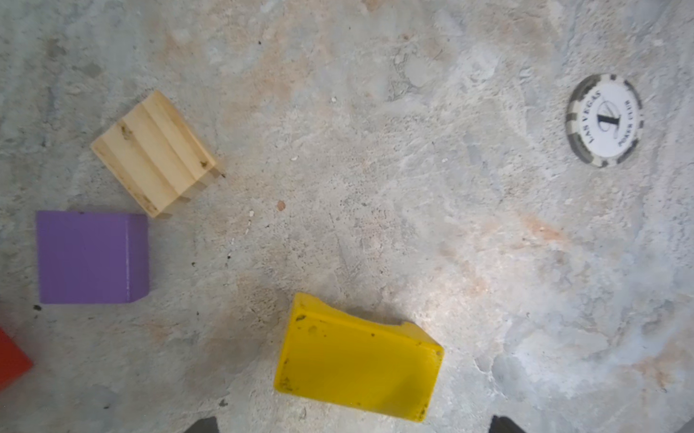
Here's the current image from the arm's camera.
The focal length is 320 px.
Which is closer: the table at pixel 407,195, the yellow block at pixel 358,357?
the yellow block
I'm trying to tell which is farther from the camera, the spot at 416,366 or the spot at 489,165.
the spot at 489,165
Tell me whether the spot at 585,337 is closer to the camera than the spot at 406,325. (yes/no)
no
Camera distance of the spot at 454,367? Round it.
about 15 cm
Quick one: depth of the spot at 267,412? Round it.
about 13 cm
